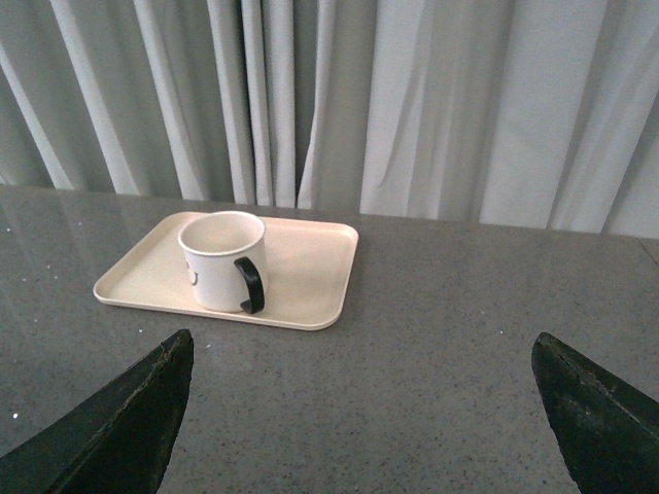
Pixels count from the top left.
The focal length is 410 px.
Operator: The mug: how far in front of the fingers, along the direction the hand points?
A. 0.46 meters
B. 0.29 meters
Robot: B
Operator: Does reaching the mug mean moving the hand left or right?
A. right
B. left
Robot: B
